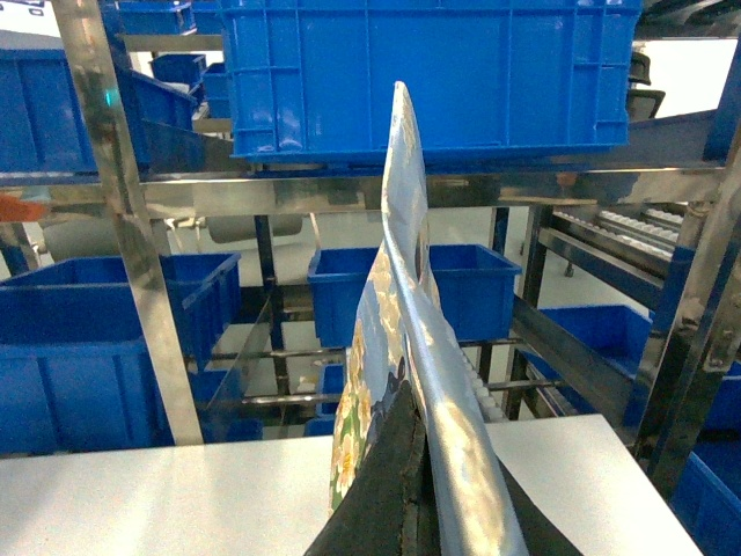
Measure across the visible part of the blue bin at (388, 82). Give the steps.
Physical size: about 39.6 cm
Edges: (232, 82), (626, 82)
Apparent size = 626 - 232 = 394 px
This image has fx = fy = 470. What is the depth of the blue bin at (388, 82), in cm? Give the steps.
Depth = focal length * physical size / apparent size = 470 * 39.6 / 394 = 47.2 cm
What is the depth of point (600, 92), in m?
0.468
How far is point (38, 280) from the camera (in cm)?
110.1
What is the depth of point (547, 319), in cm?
104.0
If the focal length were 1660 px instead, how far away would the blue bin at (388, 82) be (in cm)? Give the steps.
Depth = focal length * physical size / apparent size = 1660 * 39.6 / 394 = 166.8 cm
